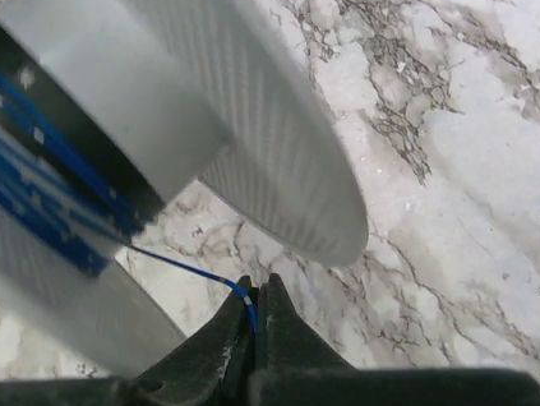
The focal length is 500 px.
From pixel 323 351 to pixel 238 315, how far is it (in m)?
0.026

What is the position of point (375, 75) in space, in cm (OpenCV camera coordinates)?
(8.0, -9.5, 37.6)

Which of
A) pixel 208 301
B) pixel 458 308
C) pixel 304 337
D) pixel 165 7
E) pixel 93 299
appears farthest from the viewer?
pixel 208 301

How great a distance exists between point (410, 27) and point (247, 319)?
0.334 metres

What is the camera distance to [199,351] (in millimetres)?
88

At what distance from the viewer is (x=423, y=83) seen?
1.195 feet

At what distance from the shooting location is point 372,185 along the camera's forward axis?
357 mm

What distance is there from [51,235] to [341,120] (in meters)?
0.274

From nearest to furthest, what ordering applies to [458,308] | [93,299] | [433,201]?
[93,299] < [458,308] < [433,201]

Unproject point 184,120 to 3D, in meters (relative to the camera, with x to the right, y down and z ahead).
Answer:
(-0.025, -0.024, 0.146)

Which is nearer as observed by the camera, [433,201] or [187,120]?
[187,120]

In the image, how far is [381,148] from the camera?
0.361 meters

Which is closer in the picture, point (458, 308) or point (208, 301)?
point (458, 308)

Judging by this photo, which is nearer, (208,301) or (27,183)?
(27,183)

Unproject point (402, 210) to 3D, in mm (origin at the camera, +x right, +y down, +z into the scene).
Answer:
(92, 5, 346)

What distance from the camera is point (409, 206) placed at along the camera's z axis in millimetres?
345

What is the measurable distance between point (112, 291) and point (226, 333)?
7.2cm

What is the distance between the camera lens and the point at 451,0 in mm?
374

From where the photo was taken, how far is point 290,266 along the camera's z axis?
359 mm

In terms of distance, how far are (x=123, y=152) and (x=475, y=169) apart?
268mm

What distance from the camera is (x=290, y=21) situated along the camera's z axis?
410 millimetres

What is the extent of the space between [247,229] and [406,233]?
0.381 feet

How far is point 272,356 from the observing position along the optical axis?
8.3 centimetres
